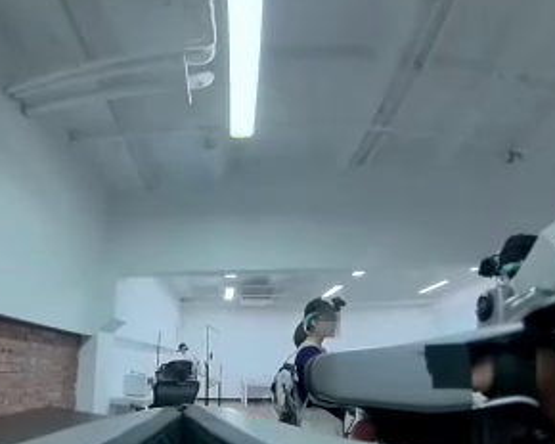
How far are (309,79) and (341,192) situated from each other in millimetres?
1314

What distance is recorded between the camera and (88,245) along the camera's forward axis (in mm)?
2255

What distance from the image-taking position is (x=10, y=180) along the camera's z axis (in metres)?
1.237

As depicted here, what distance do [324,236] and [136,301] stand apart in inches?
90.90

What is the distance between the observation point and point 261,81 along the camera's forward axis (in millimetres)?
2378

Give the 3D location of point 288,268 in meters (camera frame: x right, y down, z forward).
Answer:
(0.113, 0.455, 2.888)

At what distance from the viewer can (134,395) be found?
246.6 cm

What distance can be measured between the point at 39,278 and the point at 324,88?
8.949 feet

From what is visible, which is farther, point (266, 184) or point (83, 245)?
point (266, 184)

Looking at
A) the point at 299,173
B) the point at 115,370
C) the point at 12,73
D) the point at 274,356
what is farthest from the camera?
the point at 274,356

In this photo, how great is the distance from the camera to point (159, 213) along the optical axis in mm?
2890

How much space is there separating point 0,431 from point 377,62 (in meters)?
3.574

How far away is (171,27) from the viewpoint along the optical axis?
166.0 cm

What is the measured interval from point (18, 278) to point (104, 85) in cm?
133.0

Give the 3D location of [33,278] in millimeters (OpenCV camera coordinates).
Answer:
(-1542, 323, 1386)

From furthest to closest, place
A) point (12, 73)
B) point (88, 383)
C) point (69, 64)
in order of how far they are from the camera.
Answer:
point (88, 383)
point (69, 64)
point (12, 73)

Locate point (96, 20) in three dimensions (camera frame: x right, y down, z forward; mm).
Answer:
(-1008, -1345, 1440)

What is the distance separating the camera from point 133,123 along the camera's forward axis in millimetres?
2166

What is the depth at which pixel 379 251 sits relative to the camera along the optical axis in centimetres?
316.1

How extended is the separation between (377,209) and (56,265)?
3217 millimetres

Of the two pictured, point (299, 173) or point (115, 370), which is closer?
point (115, 370)

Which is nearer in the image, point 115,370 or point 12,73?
point 12,73

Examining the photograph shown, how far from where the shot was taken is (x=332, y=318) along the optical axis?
65.01 inches
